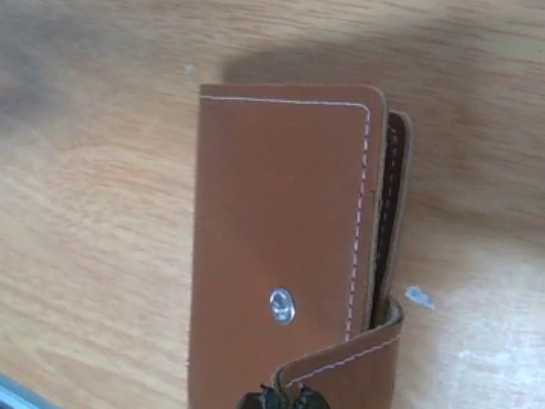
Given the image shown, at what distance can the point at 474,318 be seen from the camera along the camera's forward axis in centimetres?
15.9

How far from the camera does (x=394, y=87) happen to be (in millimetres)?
160

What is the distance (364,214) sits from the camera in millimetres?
122

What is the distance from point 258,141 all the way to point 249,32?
49 mm

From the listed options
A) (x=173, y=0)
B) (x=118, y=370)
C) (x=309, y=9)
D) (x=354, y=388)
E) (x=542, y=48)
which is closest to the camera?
(x=354, y=388)

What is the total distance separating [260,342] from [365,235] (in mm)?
44

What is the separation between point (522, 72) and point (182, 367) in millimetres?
142

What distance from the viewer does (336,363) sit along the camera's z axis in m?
0.11

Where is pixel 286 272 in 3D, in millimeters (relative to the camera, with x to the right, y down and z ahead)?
(3, 16, 140)

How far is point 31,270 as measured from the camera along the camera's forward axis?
235 millimetres

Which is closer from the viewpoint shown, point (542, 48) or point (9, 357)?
point (542, 48)

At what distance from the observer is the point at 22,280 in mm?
239

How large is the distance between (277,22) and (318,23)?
1.3 cm

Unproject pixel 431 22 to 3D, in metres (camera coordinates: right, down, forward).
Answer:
(0.041, -0.047, 0.154)

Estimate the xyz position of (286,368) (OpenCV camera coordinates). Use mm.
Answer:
(2, 26, 96)

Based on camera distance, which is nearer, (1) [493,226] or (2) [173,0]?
(1) [493,226]

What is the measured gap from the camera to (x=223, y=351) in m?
0.16

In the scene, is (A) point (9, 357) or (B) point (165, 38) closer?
(B) point (165, 38)

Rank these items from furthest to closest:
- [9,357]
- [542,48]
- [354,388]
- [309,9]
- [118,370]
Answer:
[9,357] → [118,370] → [309,9] → [542,48] → [354,388]

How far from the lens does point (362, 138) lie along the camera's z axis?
0.12 m

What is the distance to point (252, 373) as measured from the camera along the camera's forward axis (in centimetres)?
15.3

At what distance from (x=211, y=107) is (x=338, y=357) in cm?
7.9

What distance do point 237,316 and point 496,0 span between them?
0.10 metres
